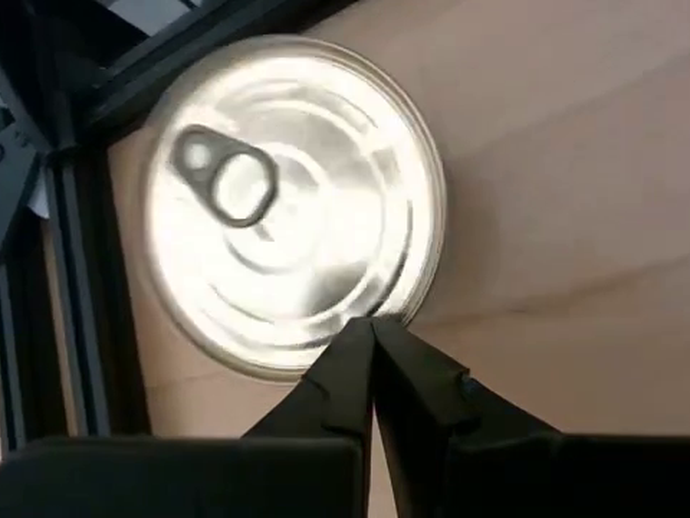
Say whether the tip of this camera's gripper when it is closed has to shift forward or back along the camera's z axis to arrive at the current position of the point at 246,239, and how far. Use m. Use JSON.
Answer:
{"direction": "forward", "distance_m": 0.032}

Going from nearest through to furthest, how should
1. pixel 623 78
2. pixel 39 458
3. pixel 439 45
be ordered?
1. pixel 39 458
2. pixel 623 78
3. pixel 439 45

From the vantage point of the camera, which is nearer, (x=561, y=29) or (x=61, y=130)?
(x=561, y=29)

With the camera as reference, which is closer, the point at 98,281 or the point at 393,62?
the point at 393,62

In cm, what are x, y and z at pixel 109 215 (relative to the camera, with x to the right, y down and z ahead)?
(-11.0, -2.1, 21.3)

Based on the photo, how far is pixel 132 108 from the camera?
204 mm

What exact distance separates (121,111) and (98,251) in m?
0.063

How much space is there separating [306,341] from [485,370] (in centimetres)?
5.6

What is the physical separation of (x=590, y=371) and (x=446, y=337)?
0.133 feet

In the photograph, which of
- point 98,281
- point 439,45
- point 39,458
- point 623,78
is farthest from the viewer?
point 98,281

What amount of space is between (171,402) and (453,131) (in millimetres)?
155

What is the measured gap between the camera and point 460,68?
0.153 metres

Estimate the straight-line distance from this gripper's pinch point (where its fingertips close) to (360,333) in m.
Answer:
0.016

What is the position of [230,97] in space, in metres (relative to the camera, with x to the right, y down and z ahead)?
(-0.035, -0.049, 0.141)

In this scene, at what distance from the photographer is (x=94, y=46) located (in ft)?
0.726

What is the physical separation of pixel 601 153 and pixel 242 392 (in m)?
0.146

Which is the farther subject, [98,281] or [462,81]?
[98,281]

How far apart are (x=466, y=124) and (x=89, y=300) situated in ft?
0.551

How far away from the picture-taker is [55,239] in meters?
0.208

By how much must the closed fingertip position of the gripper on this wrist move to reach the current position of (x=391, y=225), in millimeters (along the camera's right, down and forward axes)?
(8, -30, 20)

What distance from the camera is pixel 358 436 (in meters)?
0.059

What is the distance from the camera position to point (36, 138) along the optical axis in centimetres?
19.9

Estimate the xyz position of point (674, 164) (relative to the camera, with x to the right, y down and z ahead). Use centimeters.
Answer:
(8.8, -2.5, 12.7)

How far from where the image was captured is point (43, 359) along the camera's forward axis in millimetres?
222

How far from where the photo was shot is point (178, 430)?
0.626 ft

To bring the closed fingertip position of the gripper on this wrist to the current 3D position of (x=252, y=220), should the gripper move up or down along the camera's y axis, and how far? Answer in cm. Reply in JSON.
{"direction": "up", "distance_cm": 3.2}

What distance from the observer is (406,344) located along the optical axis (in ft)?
0.292
